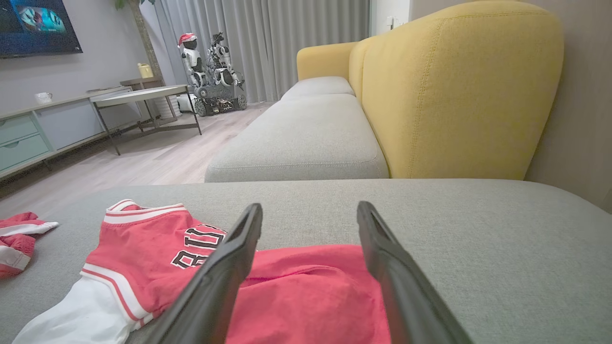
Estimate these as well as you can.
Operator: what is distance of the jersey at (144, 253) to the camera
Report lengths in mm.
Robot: 281
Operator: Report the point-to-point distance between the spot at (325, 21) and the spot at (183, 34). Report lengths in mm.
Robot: 2075
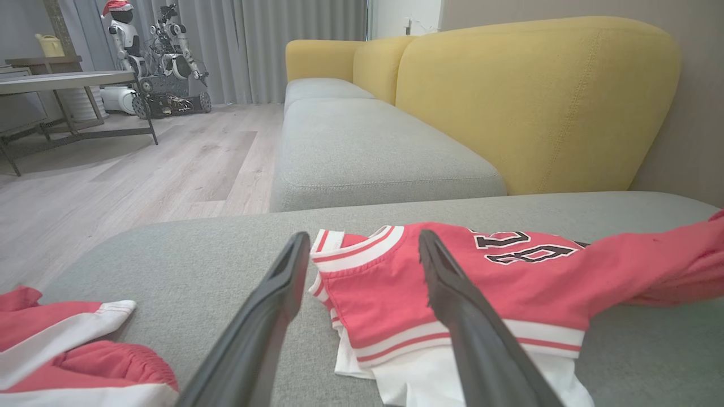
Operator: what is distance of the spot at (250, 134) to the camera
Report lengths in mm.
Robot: 2094
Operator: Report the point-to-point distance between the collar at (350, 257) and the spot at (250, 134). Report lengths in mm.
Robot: 2158
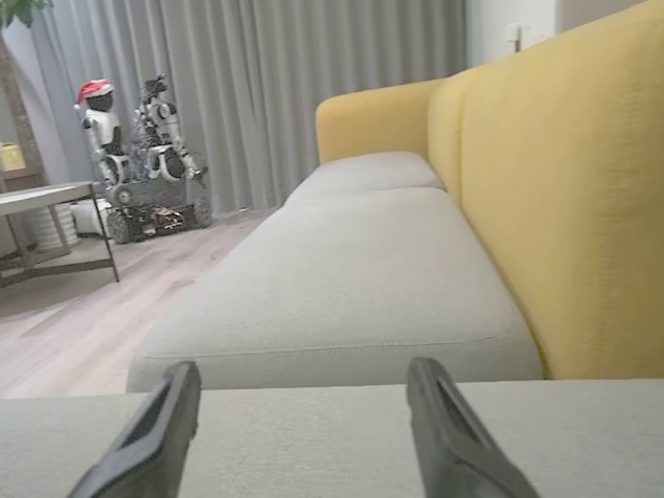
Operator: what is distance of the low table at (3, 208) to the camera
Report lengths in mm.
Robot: 1963
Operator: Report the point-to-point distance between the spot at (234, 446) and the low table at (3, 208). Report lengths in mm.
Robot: 2014
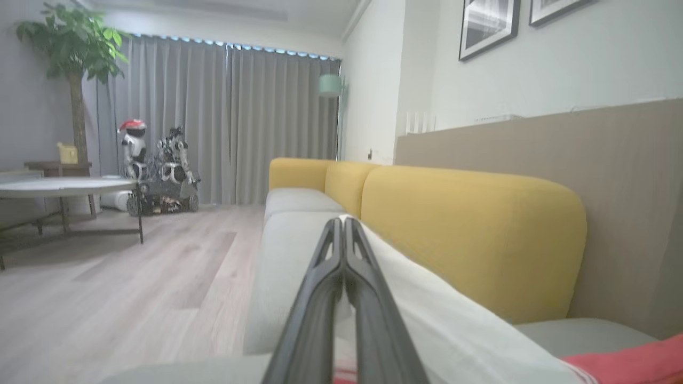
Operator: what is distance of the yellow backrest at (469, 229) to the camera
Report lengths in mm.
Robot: 756
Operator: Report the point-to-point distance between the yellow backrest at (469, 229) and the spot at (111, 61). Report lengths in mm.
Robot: 3460
